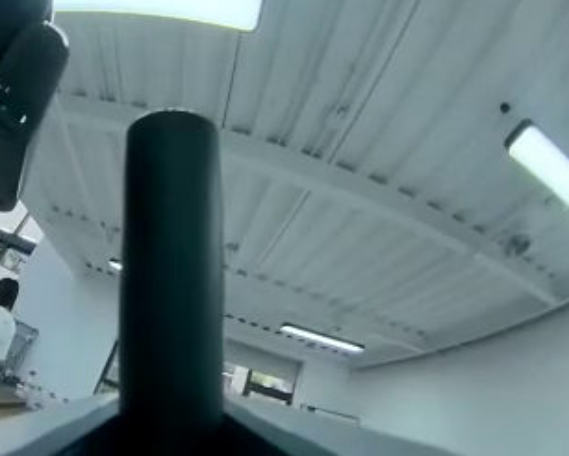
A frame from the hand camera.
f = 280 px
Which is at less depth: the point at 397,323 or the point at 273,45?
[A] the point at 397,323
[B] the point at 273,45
B
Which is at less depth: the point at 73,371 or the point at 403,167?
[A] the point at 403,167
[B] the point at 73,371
A
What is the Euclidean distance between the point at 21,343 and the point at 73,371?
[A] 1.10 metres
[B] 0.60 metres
A
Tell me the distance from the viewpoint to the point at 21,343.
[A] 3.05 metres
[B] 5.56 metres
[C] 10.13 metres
A
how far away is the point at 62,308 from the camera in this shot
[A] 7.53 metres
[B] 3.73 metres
B
